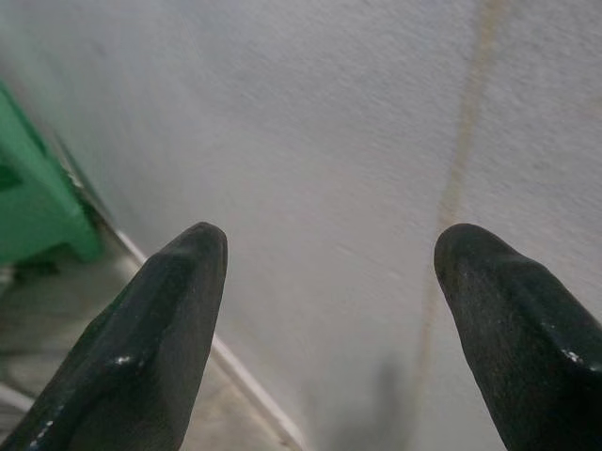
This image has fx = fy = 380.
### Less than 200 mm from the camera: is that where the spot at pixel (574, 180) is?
Yes

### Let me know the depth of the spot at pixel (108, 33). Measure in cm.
Roughly 40.2 cm

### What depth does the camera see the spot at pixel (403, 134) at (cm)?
Roughly 18.0 cm

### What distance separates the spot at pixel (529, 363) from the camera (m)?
Roughly 0.064 m

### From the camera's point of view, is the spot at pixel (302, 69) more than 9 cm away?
Yes

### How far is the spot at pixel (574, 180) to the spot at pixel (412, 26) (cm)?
Roughly 8.3 cm

